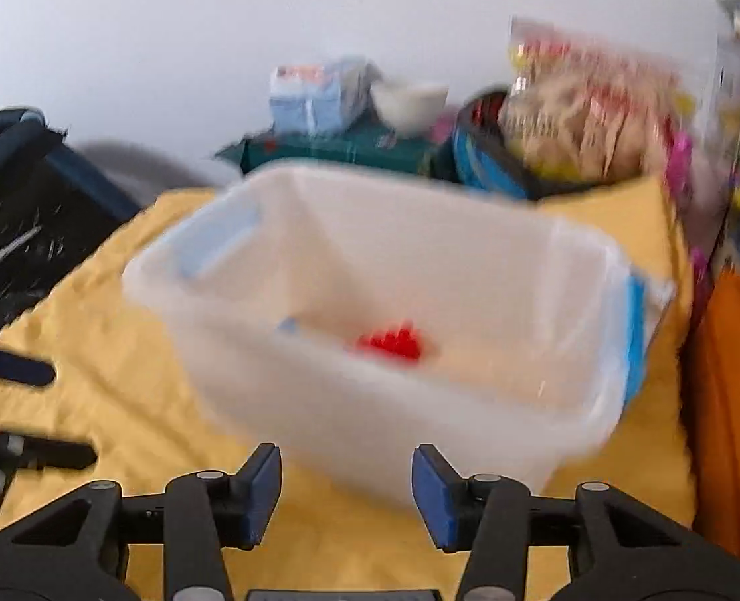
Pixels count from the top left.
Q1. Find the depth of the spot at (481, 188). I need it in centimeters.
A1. 58.2

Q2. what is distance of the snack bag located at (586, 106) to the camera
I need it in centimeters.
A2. 45.5

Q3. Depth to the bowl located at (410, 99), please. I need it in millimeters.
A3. 572

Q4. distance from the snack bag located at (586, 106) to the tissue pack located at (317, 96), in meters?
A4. 0.313

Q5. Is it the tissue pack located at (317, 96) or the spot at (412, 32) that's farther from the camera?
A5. spot at (412, 32)

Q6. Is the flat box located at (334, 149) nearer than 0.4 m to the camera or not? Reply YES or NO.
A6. NO.

